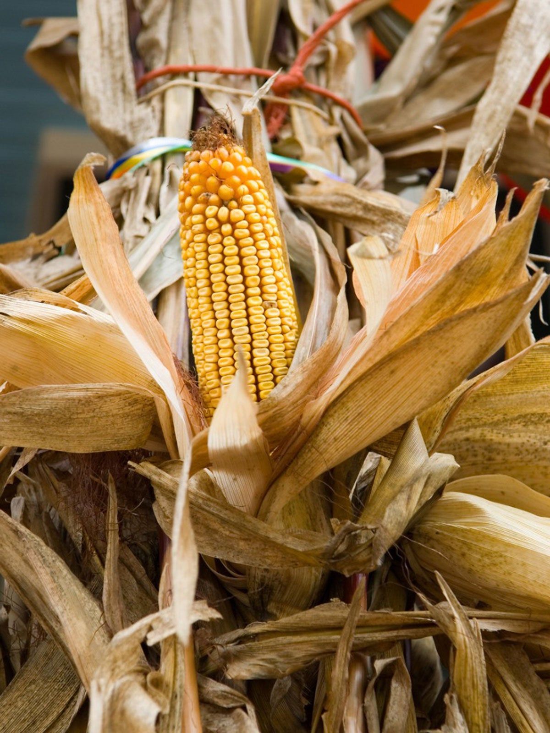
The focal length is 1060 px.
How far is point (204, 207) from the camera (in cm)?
48.5
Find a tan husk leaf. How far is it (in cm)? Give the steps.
Location: (128, 300)
Opposite edges: (75, 175), (189, 445)
Span in pixels = sqrt((189 - 75)**2 + (445 - 175)**2) = 293 px
Actual span ~ 13.7 cm
Distance = focal length * actual span / span in pixels = 1060 * 13.7 / 293 = 49.6 cm
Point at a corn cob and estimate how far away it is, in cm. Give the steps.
Location: (233, 270)
Opposite edges: (213, 125), (253, 398)
Span in pixels = sqrt((253 - 213)**2 + (398 - 125)**2) = 276 px
Actual span ~ 12.6 cm
Distance = focal length * actual span / span in pixels = 1060 * 12.6 / 276 = 48.4 cm
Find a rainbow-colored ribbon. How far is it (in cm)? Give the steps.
Location: (182, 146)
Opposite edges: (120, 157), (343, 179)
Span in pixels = sqrt((343 - 120)**2 + (179 - 157)**2) = 224 px
Actual span ~ 13.7 cm
Distance = focal length * actual span / span in pixels = 1060 * 13.7 / 224 = 64.8 cm
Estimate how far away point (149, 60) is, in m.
0.73
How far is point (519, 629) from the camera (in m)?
0.47
